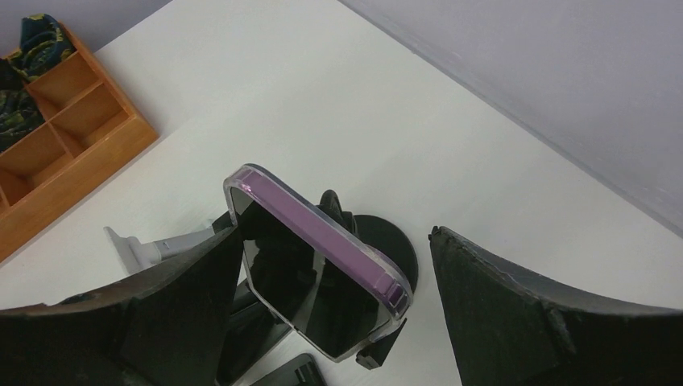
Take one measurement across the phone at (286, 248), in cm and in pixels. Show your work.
Physical span ≈ 7.6 cm
Edges: (226, 198), (389, 333)
Span in pixels = √((389 - 226)² + (333 - 198)²) = 212 px
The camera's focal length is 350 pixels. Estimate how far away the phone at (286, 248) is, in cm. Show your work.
Distance from the camera = focal length × physical span / span in pixels = 350 × 7.6 / 212 = 12.5 cm
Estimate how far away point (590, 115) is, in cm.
33.4
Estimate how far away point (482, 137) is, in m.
0.400
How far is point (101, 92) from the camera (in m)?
0.459
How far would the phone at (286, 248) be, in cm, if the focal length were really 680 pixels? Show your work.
Distance from the camera = focal length × physical span / span in pixels = 680 × 7.6 / 212 = 24.4 cm
